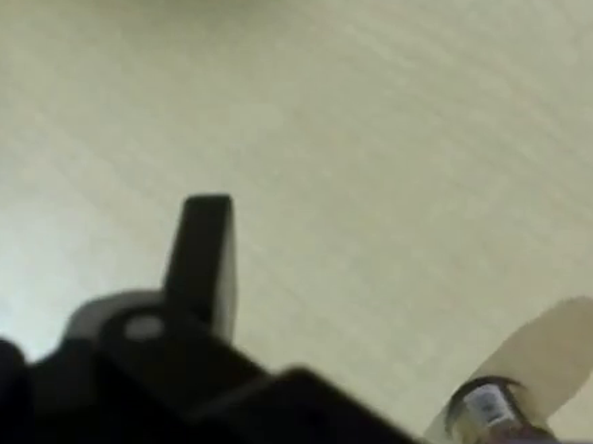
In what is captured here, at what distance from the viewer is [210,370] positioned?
0.109 meters

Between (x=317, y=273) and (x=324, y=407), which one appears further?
(x=317, y=273)

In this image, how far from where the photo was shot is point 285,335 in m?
0.493

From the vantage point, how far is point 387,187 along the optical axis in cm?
47.4

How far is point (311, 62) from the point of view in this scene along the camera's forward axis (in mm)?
454

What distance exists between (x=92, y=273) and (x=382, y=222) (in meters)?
0.141

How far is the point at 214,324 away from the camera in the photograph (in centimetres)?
12.8

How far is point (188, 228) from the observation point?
0.472 feet

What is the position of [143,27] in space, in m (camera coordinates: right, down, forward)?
(-0.069, -0.089, 0.444)

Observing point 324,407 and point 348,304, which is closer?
point 324,407

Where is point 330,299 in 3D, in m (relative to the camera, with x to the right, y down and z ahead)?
(0.017, 0.037, 0.489)

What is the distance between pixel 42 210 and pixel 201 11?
11.9 cm

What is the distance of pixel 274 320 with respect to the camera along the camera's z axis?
0.490m

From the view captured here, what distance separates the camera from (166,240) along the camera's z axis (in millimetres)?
474

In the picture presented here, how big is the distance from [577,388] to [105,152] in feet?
0.871

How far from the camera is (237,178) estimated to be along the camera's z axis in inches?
18.43

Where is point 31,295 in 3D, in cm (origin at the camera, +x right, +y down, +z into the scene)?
(-12.6, 3.4, 47.8)

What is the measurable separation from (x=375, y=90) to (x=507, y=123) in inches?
2.61

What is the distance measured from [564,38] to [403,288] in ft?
0.471

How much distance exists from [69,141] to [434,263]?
0.604 ft
